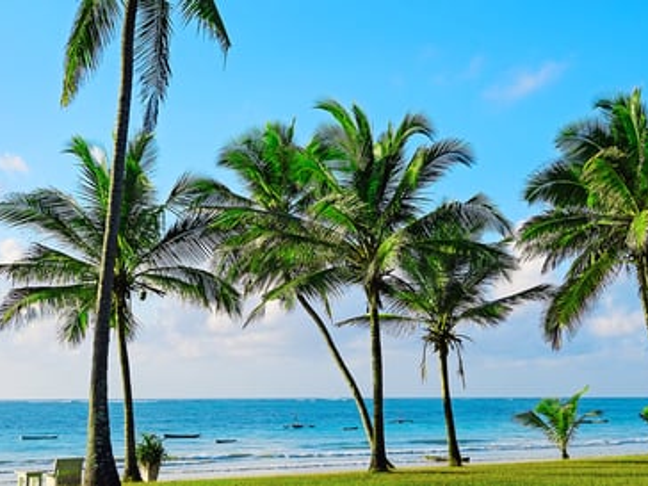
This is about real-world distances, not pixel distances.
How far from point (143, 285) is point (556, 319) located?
858cm

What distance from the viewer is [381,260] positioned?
16.3 meters

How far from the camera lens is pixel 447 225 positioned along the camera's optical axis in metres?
17.6

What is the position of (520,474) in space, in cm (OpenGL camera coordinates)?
(323, -381, -1435)

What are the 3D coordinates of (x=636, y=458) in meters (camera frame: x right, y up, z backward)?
(6.33, -4.38, -17.49)

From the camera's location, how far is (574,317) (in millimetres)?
18464

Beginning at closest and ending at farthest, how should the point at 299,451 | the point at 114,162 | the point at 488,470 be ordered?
the point at 114,162 < the point at 488,470 < the point at 299,451

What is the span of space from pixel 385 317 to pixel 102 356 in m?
11.0

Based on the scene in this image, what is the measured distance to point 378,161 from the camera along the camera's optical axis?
1785cm

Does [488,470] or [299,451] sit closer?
[488,470]

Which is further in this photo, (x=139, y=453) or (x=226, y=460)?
(x=226, y=460)

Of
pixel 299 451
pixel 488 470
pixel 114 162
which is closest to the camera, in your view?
pixel 114 162

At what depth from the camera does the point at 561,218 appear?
17.9 meters

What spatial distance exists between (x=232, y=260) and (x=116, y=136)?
27.1 ft

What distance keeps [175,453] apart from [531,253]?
31.6 m

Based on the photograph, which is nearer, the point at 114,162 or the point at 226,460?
the point at 114,162

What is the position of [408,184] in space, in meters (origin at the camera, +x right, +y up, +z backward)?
(1.70, 1.18, -17.73)

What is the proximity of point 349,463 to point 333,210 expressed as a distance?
62.9 ft

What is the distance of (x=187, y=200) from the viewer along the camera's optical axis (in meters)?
18.5

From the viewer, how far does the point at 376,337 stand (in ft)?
55.9

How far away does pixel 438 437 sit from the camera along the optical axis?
190 ft

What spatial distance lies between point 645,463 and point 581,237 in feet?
16.4

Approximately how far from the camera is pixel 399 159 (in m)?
17.9
